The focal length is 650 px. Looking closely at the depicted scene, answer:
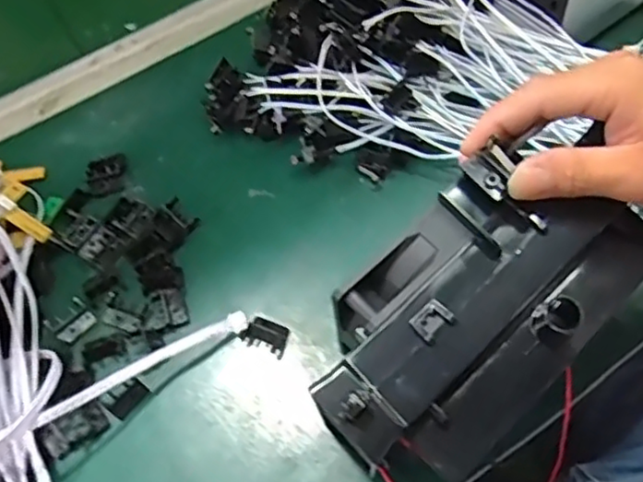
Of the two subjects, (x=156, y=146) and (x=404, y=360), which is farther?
(x=156, y=146)

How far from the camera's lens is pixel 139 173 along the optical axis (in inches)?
19.69

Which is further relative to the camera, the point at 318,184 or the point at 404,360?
the point at 318,184

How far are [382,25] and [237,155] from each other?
0.467ft

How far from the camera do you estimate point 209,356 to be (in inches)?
16.64

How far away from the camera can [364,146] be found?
46.2 centimetres

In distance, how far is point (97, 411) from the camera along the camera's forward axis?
0.416 m

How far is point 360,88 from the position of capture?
1.512ft

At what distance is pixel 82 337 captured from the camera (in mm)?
442

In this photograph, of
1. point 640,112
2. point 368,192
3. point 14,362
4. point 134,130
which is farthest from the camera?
point 134,130

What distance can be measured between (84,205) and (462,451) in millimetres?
345

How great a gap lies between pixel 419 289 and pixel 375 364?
3.8 centimetres

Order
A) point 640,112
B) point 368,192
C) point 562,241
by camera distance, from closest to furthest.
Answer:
1. point 640,112
2. point 562,241
3. point 368,192

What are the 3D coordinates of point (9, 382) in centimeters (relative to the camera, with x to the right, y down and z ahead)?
(-18.7, 8.5, 41.6)

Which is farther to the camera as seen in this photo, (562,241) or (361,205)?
(361,205)

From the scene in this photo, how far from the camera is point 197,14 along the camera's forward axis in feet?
1.853

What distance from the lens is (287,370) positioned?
417mm

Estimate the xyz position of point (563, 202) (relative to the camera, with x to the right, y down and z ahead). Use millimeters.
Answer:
(110, -18, 288)

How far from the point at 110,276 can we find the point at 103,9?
0.267m

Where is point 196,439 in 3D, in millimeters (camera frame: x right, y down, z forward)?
(-75, 120, 409)

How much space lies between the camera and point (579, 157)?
0.903 feet

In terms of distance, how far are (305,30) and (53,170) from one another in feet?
0.702

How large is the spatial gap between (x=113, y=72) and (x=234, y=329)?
25.4cm
